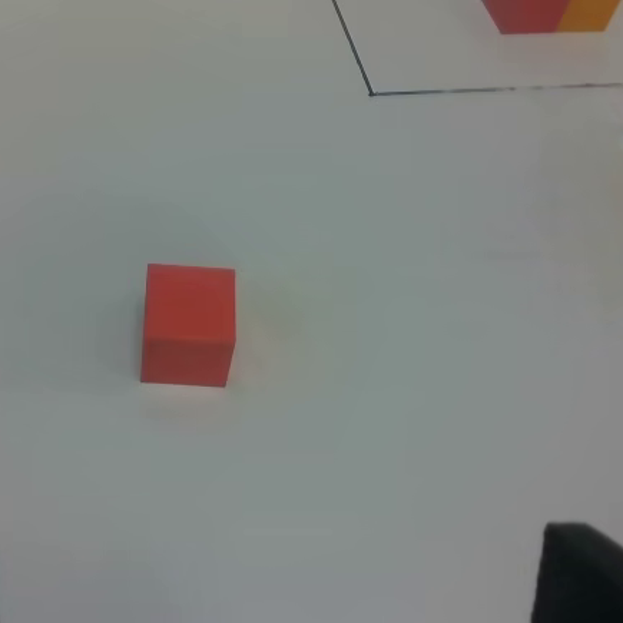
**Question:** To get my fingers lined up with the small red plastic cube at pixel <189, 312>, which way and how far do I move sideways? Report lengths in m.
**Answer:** left 0.028m

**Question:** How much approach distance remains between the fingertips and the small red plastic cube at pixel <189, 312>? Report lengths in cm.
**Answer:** 24.8cm

